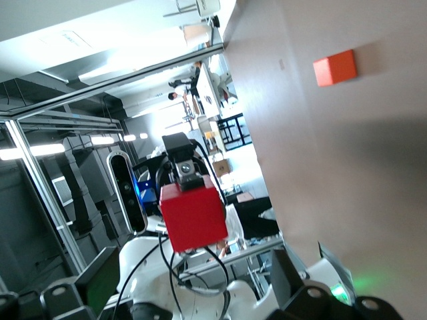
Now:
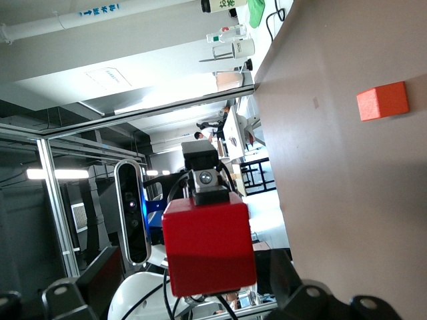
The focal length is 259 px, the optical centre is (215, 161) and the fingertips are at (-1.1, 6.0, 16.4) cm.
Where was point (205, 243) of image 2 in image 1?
[193, 217]
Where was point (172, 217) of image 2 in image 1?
[166, 203]
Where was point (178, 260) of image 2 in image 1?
[174, 231]
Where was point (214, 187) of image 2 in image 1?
[193, 174]
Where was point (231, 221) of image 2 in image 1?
[208, 201]
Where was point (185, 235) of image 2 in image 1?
[178, 213]
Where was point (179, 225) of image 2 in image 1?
[172, 208]
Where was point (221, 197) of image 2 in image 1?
[199, 183]
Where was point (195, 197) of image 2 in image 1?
[181, 186]
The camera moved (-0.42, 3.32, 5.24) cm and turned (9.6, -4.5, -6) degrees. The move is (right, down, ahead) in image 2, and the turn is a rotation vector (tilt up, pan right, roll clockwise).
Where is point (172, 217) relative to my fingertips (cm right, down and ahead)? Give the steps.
Same point in image 1: (166, 203)
Lens distortion: small
Corrected for the turn = (166, 203) rotated by (-9.6, 4.5, 6) degrees = (179, 244)
Disparity in y = 244 - 217 = 27 px
Pixels from centre = 244 - 161 = 83 px
Depth = (focal length * move down - pixels from centre * move ahead) / disparity = (259 * 3.32 - 83 * 5.24) / 27 = (859.88 - 434.92) / 27 = 424.96 / 27 = 15.7 cm
Right of the camera = (x - centre x) * depth / focal length = (172 - 215) * 15.7 / 259 = -2.6 cm
Down from the camera = (y - centre y) * depth / focal length = (217 - 161) * 15.7 / 259 = 3.4 cm
From the fingertips = (right, down, depth) - fingertips = (-2.6, 3.4, 15.7) - (-1.1, 6.0, 16.4) = (-1.5, -2.6, -0.7) cm
Is that point where the fingertips would close? no
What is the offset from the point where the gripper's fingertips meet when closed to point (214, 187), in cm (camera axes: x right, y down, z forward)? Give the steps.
Same point in image 1: (193, 174)
Lens distortion: small
Corrected for the turn = (193, 174) rotated by (-9.6, 4.5, 6) degrees = (210, 217)
Disparity in y = 217 - 187 = 30 px
Pixels from centre = 217 - 161 = 56 px
Depth = (focal length * move down - pixels from centre * move ahead) / disparity = (259 * 3.32 - 56 * 5.24) / 30 = (859.88 - 293.44) / 30 = 566.44 / 30 = 18.9 cm
Right of the camera = (x - centre x) * depth / focal length = (214 - 215) * 18.9 / 259 = -0.1 cm
Down from the camera = (y - centre y) * depth / focal length = (187 - 161) * 18.9 / 259 = 1.9 cm
From the fingertips = (right, down, depth) - fingertips = (-0.1, 1.9, 18.9) - (-1.1, 6.0, 16.4) = (1.0, -4.1, 2.5) cm
Is that point where the fingertips would close? no
